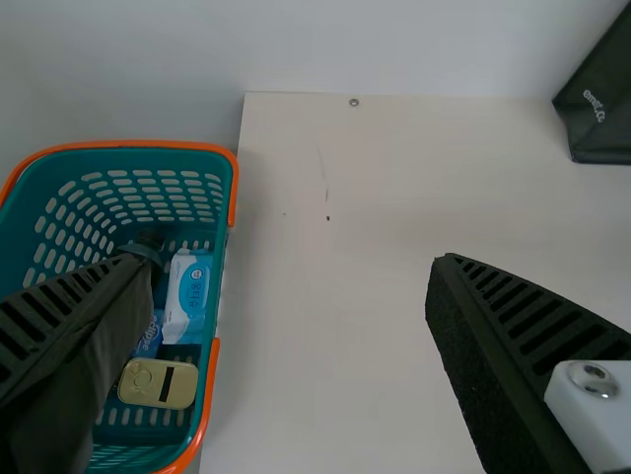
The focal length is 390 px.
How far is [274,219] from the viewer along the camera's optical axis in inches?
19.62

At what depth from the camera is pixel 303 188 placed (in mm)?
520

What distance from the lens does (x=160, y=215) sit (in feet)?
2.013

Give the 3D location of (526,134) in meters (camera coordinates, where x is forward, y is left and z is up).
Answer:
(0.570, -0.315, 0.143)

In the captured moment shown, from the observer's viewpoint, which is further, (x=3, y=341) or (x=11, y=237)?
(x=11, y=237)

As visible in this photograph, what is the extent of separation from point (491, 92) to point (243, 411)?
0.568m

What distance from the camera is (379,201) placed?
513 mm

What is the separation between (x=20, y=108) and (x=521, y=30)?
2.360 feet

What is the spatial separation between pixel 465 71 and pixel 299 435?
1.742ft

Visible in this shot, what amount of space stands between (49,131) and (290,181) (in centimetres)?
42.2

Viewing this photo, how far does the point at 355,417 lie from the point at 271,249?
0.696 ft

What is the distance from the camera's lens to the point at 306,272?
0.467 metres

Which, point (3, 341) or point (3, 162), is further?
point (3, 162)

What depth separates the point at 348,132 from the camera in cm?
56.4

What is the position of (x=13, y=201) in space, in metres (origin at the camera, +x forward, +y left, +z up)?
(0.436, 0.346, 0.033)

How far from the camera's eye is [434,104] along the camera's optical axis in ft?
1.941

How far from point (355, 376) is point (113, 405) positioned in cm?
34.3

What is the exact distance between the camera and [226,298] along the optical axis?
451mm

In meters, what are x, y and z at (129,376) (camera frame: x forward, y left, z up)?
(0.491, 0.239, -0.187)

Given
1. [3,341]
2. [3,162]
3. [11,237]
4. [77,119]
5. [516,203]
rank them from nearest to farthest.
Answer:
[3,341] → [11,237] → [516,203] → [3,162] → [77,119]

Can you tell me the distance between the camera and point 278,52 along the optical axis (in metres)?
0.534

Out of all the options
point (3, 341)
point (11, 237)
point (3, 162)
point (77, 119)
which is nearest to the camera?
point (3, 341)

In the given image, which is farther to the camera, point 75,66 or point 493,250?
point 75,66
